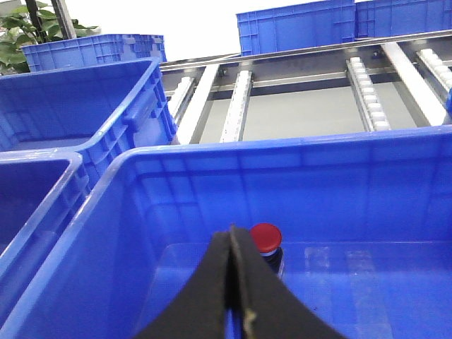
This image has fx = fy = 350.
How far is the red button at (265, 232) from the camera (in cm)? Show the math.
True size ≈ 3.4 cm
Edges: (260, 223), (274, 249)
Size in the image = sqrt((274 - 260)^2 + (249 - 223)^2) = 30 px
Depth = focal length * true size / size in the image = 350 * 3.4 / 30 = 39.7 cm
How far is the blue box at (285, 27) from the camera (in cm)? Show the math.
True size ≈ 42.1 cm
Edges: (239, 33), (353, 19)
Size in the image = sqrt((353 - 239)^2 + (33 - 19)^2) = 115 px
Depth = focal length * true size / size in the image = 350 * 42.1 / 115 = 128.1 cm
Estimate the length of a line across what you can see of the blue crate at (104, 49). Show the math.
True size ≈ 72.7 cm
Edges: (25, 56), (163, 46)
Size in the image = sqrt((163 - 25)^2 + (56 - 46)^2) = 138 px
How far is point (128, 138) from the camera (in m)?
0.541
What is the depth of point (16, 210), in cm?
50.6
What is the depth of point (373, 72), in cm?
90.8
